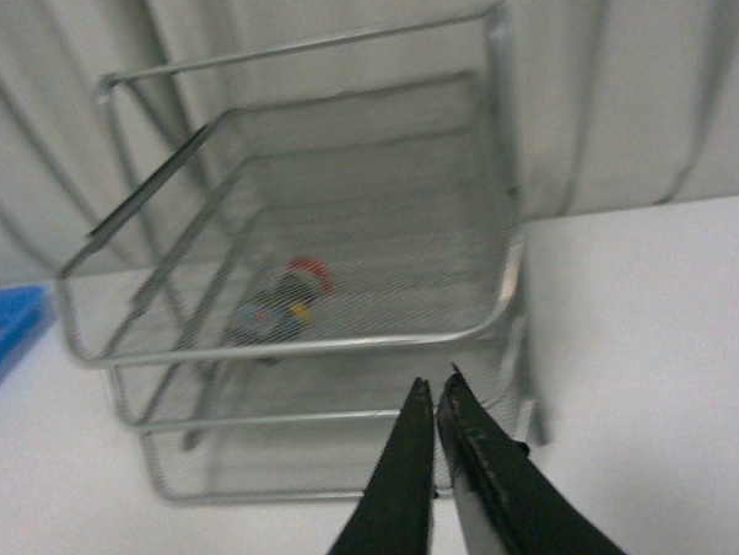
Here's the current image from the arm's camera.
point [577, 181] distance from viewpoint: 52 cm.
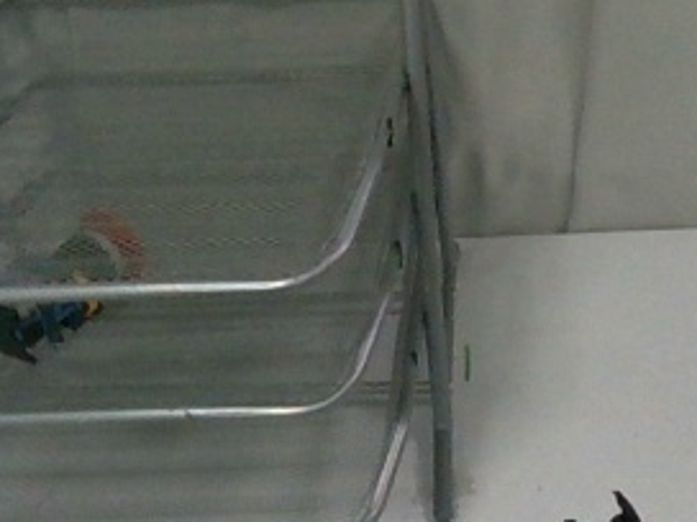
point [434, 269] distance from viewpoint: 47 cm.
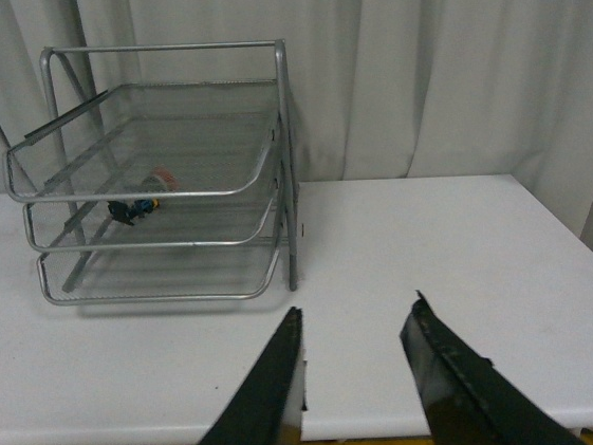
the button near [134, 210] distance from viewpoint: 47 cm.
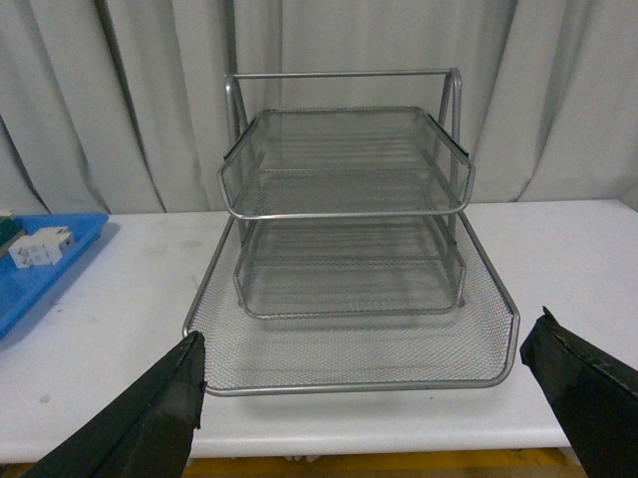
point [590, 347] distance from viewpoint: 8 cm.
